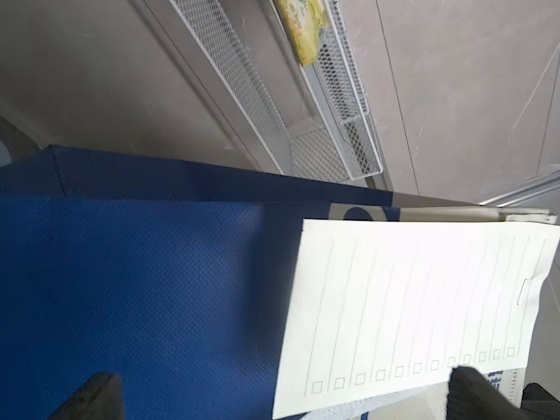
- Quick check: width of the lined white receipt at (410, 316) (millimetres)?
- 70 mm
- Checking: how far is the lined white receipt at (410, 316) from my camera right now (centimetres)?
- 16.9 cm
